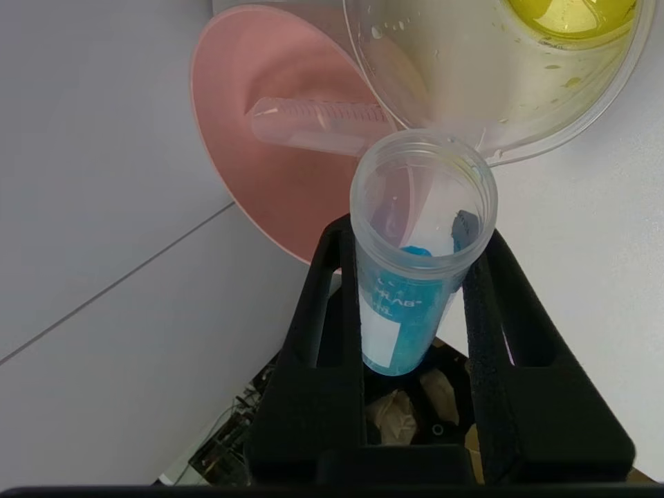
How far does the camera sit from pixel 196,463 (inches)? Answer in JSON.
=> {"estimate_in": 88.5}
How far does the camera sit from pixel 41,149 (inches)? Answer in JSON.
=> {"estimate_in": 10.9}
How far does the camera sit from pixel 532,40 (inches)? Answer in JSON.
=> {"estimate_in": 7.8}
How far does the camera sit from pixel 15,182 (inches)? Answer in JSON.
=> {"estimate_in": 10.8}
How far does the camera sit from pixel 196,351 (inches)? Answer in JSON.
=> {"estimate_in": 21.5}
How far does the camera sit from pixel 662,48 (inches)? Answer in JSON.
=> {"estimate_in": 6.8}
